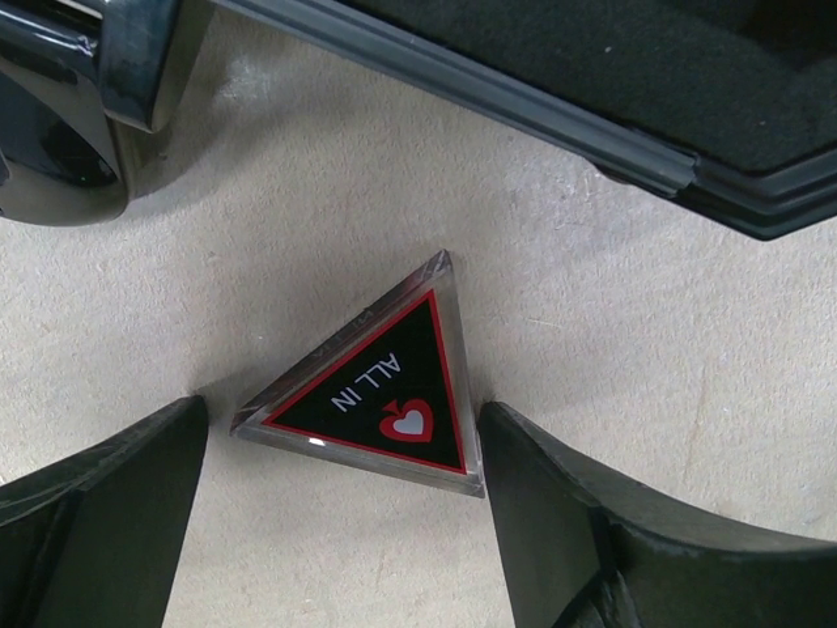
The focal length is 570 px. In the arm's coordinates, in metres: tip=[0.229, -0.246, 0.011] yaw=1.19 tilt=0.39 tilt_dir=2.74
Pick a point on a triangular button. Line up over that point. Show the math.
Triangular button: at (365, 408)
Where the gripper would land: (342, 409)
Offset right in the image ≈ 0.006 m
Offset up in the image ≈ 0.004 m
Image right, in the arm's axes = (cos(yaw), sin(yaw)) = (cos(1.19), sin(1.19)) = (0.372, 0.928)
Image up, in the arm's axes = (-sin(yaw), cos(yaw)) = (-0.928, 0.372)
Move = offset right · image right + offset up · image up = 0.006 · (0.372, 0.928) + 0.004 · (-0.928, 0.372) = (-0.001, 0.007) m
Goal = tip + move = (0.229, -0.246) + (-0.001, 0.007) = (0.228, -0.239) m
Length of the move = √((-0.001)² + 0.007²) = 0.007 m
Lined up already (within 0.02 m)? 0.007 < 0.02, so yes
